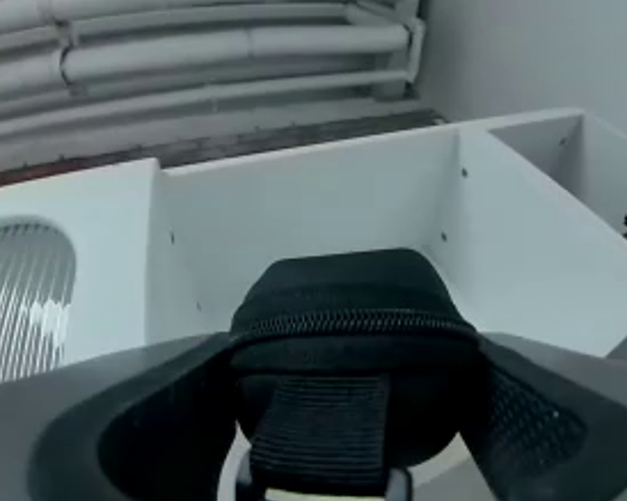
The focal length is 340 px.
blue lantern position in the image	no blue lantern in this image
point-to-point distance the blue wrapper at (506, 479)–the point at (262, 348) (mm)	not found
direct distance the point at (284, 85)–the point at (536, 138) (mm)	715
black pouch (x, y)	(351, 325)
farther from lens, the ribbed webbing strap at (335, 431) or the point at (518, 161)	point at (518, 161)
spatial distance the point at (511, 266) to the point at (273, 332) (mm)	409
